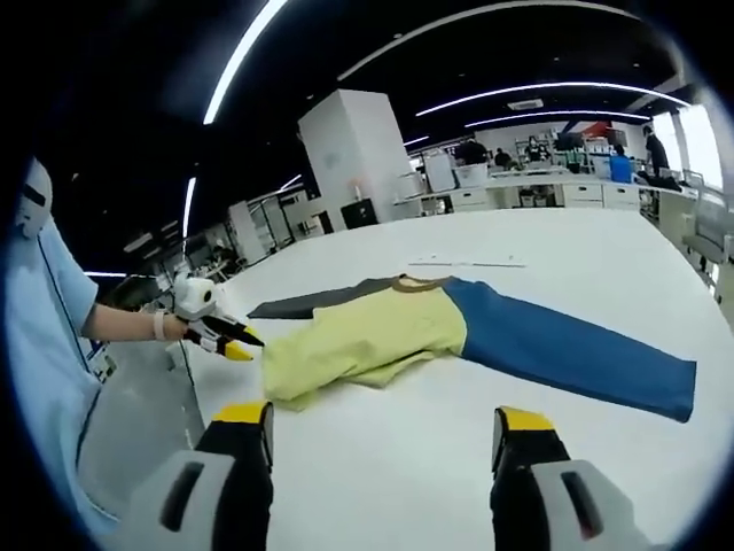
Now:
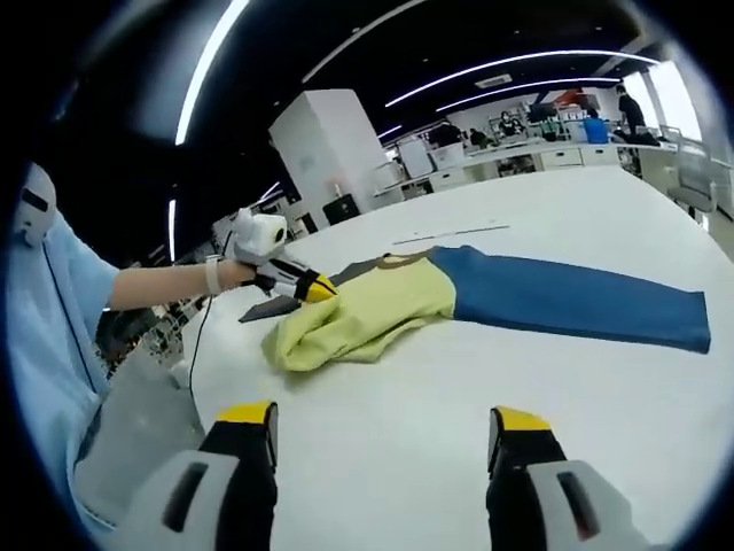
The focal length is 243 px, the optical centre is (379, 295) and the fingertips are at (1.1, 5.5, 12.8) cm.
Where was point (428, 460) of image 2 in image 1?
[426, 489]
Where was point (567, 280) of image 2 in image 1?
[573, 334]
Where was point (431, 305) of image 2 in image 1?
[442, 341]
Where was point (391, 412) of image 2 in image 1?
[394, 440]
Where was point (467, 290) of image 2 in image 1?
[477, 330]
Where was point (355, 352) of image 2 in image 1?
[364, 375]
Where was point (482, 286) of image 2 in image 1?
[492, 327]
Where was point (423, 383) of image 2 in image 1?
[427, 417]
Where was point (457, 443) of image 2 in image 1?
[457, 479]
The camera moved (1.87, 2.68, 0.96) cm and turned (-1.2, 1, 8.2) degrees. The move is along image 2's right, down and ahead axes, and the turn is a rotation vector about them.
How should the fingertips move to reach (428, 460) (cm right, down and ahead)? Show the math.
Same point in image 1: (426, 489)
Lens distortion: too large to triangulate
Estimated depth ~ 13.9 cm
Right of the camera ~ 3.4 cm
Down from the camera ~ 11.6 cm
Offset = (right, down, depth) - fingertips = (3.4, 11.6, 13.9) - (1.1, 5.5, 12.8) = (2.3, 6.1, 1.1) cm
Between the fingers? no
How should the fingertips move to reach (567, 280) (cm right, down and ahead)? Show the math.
Same point in image 1: (573, 334)
Lens distortion: too large to triangulate
Estimated depth ~ 21.8 cm
Right of the camera ~ 21.5 cm
Down from the camera ~ -1.7 cm
Offset = (right, down, depth) - fingertips = (21.5, -1.7, 21.8) - (1.1, 5.5, 12.8) = (20.4, -7.2, 9.0) cm
Between the fingers? no
